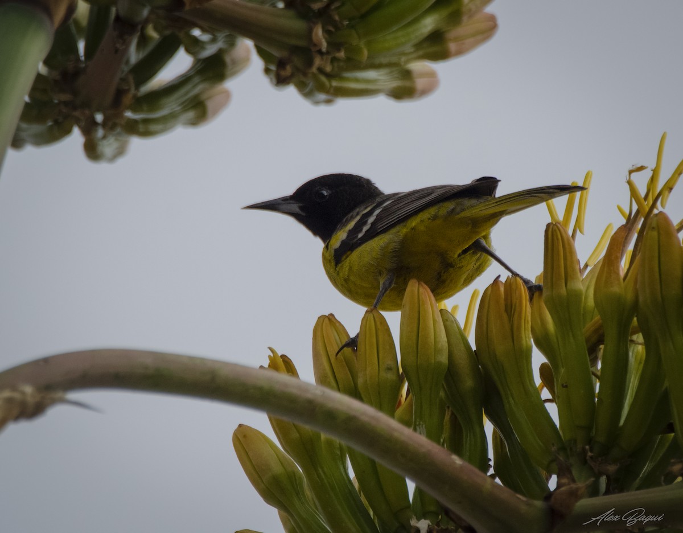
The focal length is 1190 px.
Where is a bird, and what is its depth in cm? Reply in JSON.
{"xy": [404, 233], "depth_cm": 67.4}
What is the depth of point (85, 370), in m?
0.380
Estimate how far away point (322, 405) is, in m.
0.403
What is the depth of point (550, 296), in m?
0.489
